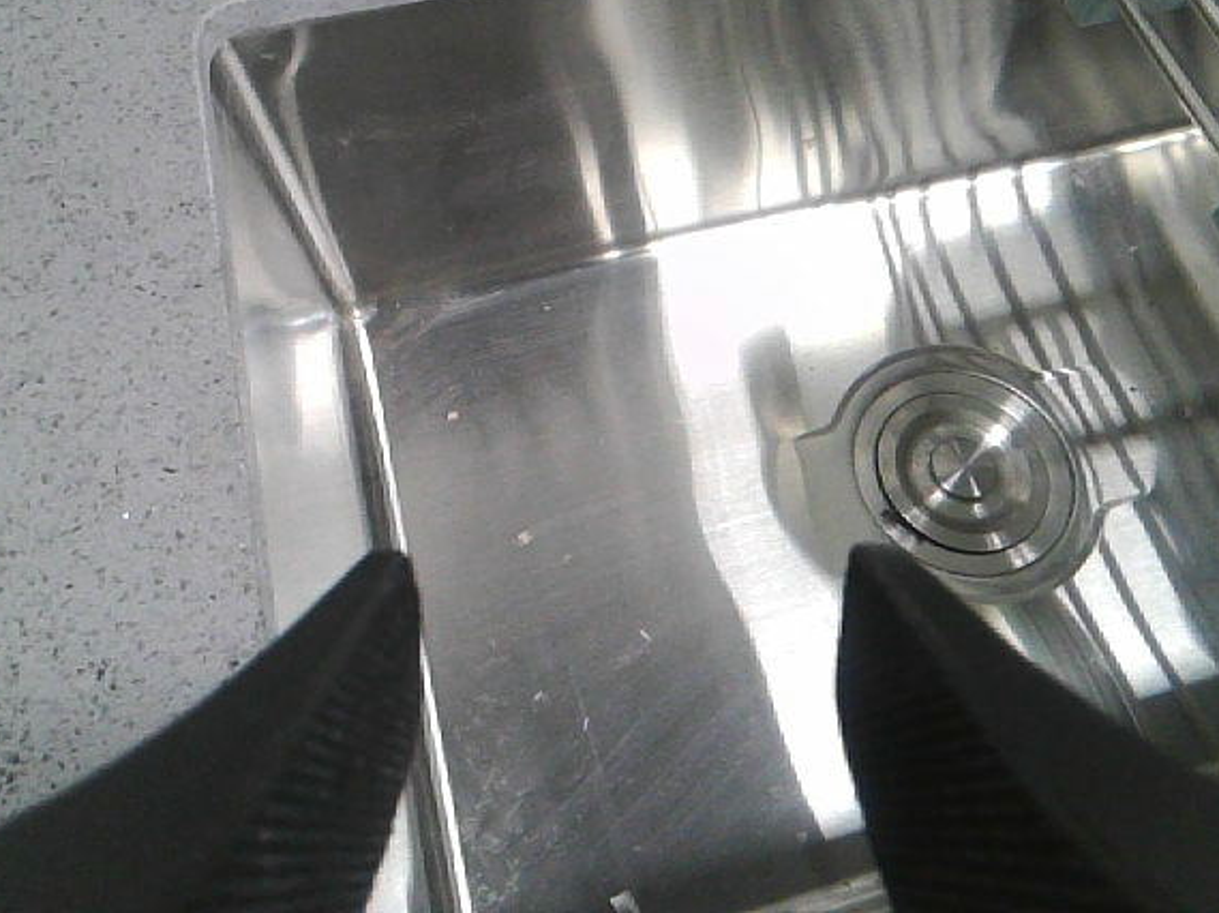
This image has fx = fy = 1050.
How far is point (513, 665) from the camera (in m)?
0.46
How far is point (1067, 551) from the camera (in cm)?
51.0
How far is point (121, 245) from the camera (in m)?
0.33
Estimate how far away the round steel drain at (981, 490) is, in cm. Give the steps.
Actual size ≈ 12.9 cm
Edge pixels: (901, 357), (1041, 588)
Size in pixels = sqrt((1041 - 901)^2 + (588 - 357)^2) = 270 px
Depth = focal length * actual size / size in pixels = 1050 * 12.9 / 270 = 50.2 cm
